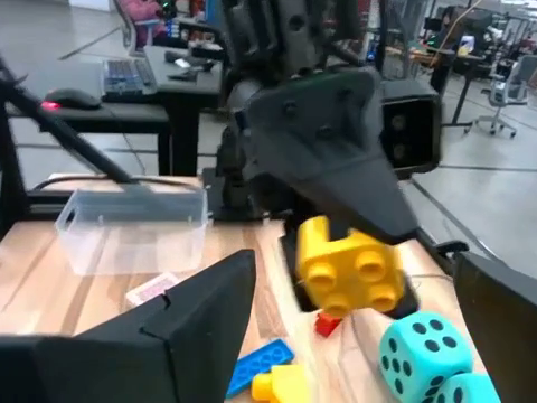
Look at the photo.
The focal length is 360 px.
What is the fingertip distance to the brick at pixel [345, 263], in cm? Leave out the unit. 1.0
